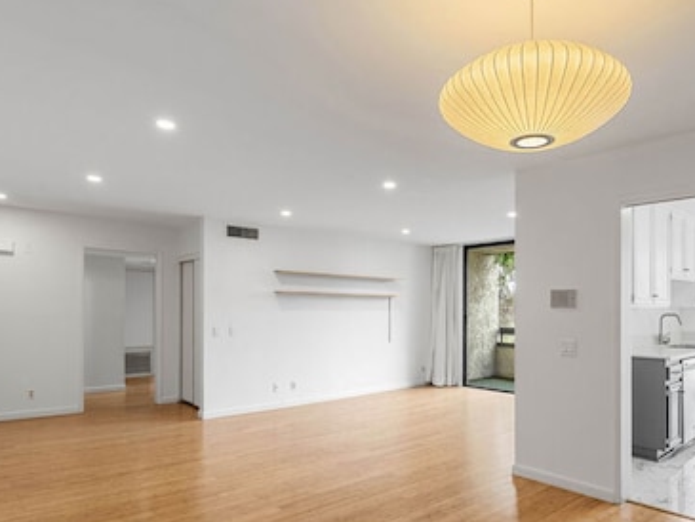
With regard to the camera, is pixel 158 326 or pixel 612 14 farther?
pixel 158 326

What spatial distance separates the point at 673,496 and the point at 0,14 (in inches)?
182

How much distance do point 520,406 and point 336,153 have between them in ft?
7.98

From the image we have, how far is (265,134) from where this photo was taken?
11.6 ft

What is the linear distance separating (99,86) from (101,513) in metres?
2.70

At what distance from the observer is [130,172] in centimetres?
478

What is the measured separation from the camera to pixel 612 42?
206 cm

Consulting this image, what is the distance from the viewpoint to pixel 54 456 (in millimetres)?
5099

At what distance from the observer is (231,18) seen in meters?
2.15

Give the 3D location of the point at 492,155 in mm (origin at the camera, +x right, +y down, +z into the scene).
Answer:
(1082, -769, 3660)

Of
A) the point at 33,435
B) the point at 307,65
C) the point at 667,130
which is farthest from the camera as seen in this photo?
the point at 33,435

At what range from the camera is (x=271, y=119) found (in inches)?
128

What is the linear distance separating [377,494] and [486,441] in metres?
1.77

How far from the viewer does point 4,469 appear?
4720mm

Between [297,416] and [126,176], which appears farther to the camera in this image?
[297,416]

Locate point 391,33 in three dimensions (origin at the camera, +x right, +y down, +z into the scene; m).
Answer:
(0.20, -0.91, 2.12)

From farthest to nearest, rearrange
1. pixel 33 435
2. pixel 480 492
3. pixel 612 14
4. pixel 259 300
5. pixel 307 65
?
pixel 259 300 > pixel 33 435 > pixel 480 492 > pixel 307 65 > pixel 612 14

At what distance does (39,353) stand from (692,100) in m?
7.36

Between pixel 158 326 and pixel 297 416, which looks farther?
pixel 158 326

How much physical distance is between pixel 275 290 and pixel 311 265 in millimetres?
684

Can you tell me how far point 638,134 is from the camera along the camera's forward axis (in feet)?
10.1

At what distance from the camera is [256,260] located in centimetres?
717

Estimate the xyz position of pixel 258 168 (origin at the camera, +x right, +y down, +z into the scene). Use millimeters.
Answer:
(-679, -739, 4401)
